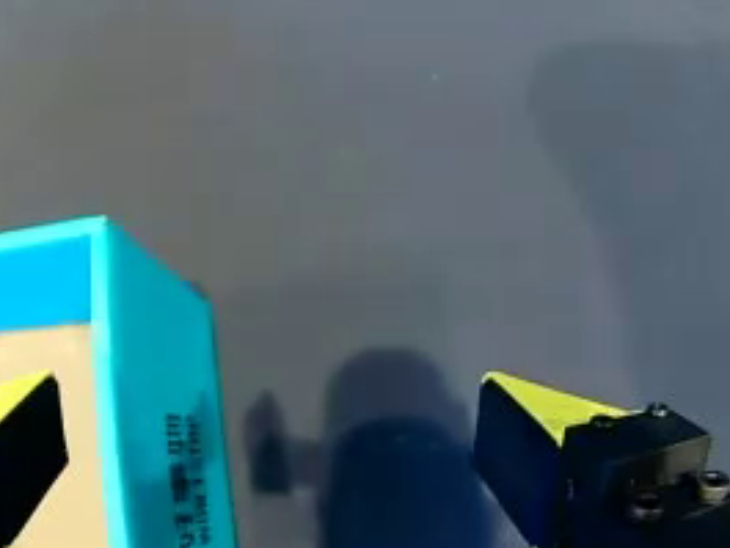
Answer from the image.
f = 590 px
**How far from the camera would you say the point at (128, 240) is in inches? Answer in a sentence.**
In this image, the depth of the point at (128, 240) is roughly 9.7 in.

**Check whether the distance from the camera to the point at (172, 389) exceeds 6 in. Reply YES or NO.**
YES

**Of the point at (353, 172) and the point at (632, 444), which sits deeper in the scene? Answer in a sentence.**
Comparing the point at (353, 172) with the point at (632, 444), the object at greater depth is the point at (353, 172).

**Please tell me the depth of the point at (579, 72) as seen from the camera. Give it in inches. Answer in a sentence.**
The point at (579, 72) appears at a camera distance of 15.4 in.

